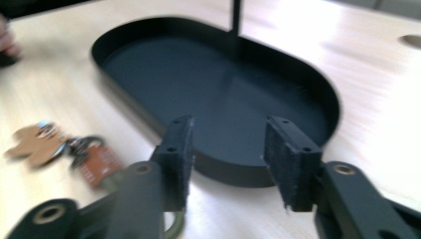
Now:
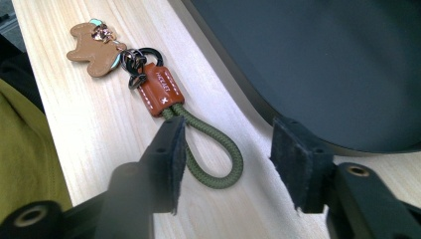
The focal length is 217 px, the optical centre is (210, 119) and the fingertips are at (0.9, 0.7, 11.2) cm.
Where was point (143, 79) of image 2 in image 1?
[85, 157]
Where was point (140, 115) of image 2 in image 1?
[78, 193]
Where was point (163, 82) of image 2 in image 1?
[104, 157]
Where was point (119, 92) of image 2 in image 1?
[59, 176]
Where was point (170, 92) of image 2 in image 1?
[110, 163]
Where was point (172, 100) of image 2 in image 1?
[112, 169]
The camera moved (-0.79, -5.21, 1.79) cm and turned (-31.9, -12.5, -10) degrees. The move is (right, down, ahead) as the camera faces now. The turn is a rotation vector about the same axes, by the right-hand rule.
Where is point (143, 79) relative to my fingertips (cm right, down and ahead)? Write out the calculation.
In image 1: (85, 157)
Lens distortion: small
Corrected for the turn = (85, 157) rotated by (31.9, 12.5, 10) degrees = (141, 15)
Shift in y = 15 − 79 = -64 px
Pixels from centre = 15 − 119 = -104 px
Depth = (focal length × move down − pixels from centre × move ahead) ÷ shift = (217 × (-5.21) − (-104) × 1.79) ÷ (-64) = (-1130.57 − (-186.16)) ÷ (-64) = -944.41 ÷ (-64) = 14.8 cm
Right of the camera = (x − centre x) × depth ÷ focal length = (143 − 210) × 14.8 ÷ 217 = -4.6 cm
Down from the camera = (y − centre y) × depth ÷ focal length = (79 − 119) × 14.8 ÷ 217 = -2.7 cm
From the fingertips = (right, down, depth) − fingertips = (-4.6, -2.7, 14.8) − (0.9, 0.7, 11.2) = (-5.5, -3.4, 3.6) cm
Between the fingers? no
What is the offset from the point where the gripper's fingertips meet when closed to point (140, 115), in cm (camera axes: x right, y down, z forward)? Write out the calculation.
In image 1: (78, 193)
Lens distortion: small
Corrected for the turn = (78, 193) rotated by (31.9, 12.5, 10) degrees = (138, 50)
Shift in y = 50 − 115 = -65 px
Pixels from centre = 50 − 119 = -69 px
Depth = (focal length × move down − pixels from centre × move ahead) ÷ shift = (217 × (-5.21) − (-69) × 1.79) ÷ (-65) = (-1130.57 − (-123.51)) ÷ (-65) = -1007.06 ÷ (-65) = 15.5 cm
Right of the camera = (x − centre x) × depth ÷ focal length = (140 − 210) × 15.5 ÷ 217 = -5.0 cm
Down from the camera = (y − centre y) × depth ÷ focal length = (115 − 119) × 15.5 ÷ 217 = -0.3 cm
From the fingertips = (right, down, depth) − fingertips = (-5.0, -0.3, 15.5) − (0.9, 0.7, 11.2) = (-5.9, -1.0, 4.3) cm
Between the fingers? no
